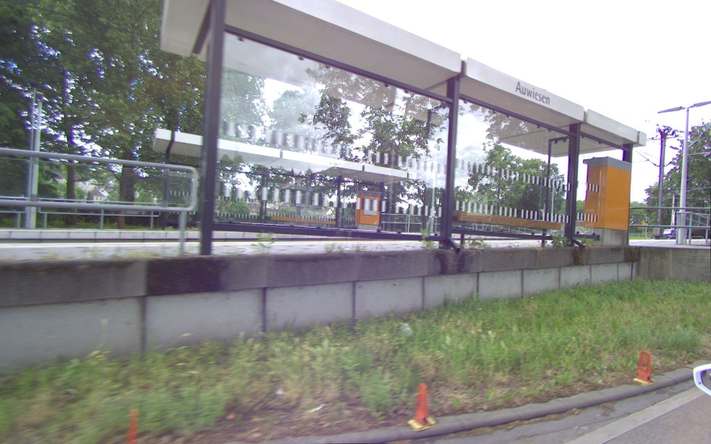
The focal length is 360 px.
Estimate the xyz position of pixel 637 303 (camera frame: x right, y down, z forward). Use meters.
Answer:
(4.57, 1.25, 5.96)

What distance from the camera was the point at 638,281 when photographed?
290 inches

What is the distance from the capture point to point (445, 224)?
5854mm

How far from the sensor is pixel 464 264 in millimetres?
5785

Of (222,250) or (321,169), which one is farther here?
(321,169)

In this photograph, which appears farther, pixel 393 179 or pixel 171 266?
pixel 393 179

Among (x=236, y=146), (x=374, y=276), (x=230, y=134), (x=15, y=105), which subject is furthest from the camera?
(x=15, y=105)

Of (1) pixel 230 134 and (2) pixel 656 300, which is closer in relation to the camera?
(1) pixel 230 134

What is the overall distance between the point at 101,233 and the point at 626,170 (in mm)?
14054

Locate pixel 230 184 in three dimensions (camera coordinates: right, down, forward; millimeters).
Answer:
(-1448, -440, 4117)

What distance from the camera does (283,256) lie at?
416 centimetres

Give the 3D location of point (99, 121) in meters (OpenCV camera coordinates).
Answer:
(-14.10, -5.39, 19.86)

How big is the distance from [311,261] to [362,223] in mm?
13307

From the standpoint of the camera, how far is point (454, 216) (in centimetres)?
610

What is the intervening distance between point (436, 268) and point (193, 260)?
10.8ft

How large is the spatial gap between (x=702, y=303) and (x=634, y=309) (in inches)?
52.7

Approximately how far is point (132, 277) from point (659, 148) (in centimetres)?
2934

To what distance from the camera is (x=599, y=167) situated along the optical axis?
8260 millimetres

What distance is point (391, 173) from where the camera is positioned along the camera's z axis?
14.7 meters

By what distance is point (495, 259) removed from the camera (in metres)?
6.17

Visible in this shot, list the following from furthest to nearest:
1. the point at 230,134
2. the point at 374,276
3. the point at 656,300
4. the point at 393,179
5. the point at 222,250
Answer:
the point at 393,179 → the point at 656,300 → the point at 374,276 → the point at 222,250 → the point at 230,134

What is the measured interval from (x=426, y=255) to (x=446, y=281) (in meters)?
0.67

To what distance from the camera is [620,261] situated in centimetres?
871
